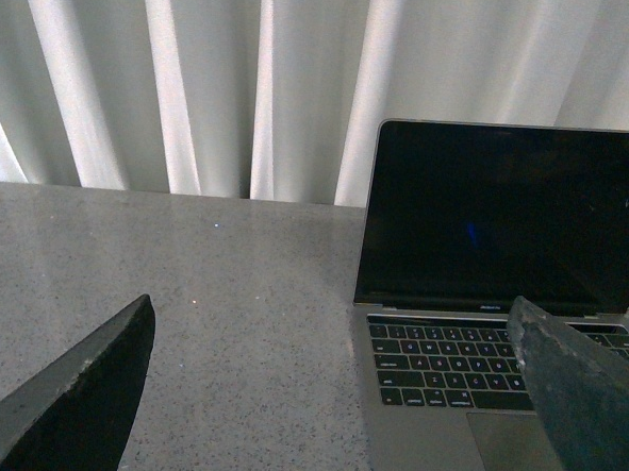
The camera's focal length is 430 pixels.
To aim the arm at the laptop, jog it 15.3 cm right and 24.7 cm down.
For the fingertips to be even with the laptop, the arm must advance 27.4 cm.
